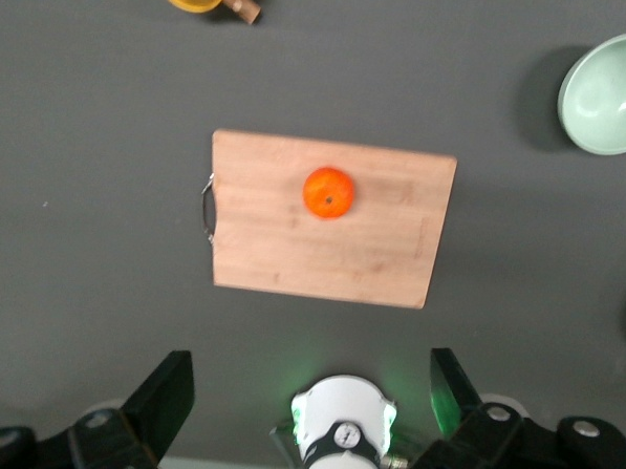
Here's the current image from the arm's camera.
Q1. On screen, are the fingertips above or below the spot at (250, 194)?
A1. below

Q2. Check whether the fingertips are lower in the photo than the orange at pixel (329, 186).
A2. yes

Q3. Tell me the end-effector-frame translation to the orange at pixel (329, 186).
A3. 1 millimetre to the left / 76 millimetres up / 355 millimetres forward

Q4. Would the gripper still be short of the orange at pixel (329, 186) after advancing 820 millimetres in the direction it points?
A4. no

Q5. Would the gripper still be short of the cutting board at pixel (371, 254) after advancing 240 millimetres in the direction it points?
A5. yes

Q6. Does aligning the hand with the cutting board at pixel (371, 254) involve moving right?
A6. yes

